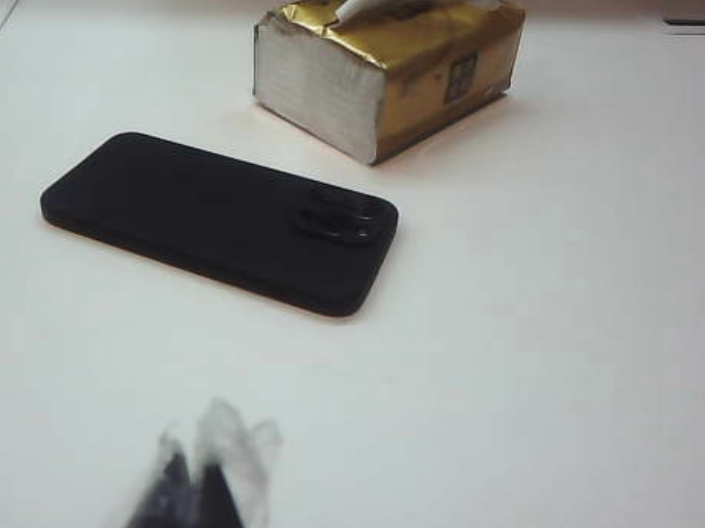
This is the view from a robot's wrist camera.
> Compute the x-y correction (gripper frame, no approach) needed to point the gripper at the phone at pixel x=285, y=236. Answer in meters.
Right: 0.019 m, then down: 0.084 m
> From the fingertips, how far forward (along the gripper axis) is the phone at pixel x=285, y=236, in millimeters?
202 mm
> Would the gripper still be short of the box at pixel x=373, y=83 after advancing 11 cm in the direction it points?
Yes
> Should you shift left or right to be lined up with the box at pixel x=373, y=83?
Right
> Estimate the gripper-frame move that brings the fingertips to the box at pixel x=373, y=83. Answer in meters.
Right: 0.065 m, then down: 0.036 m, then forward: 0.274 m
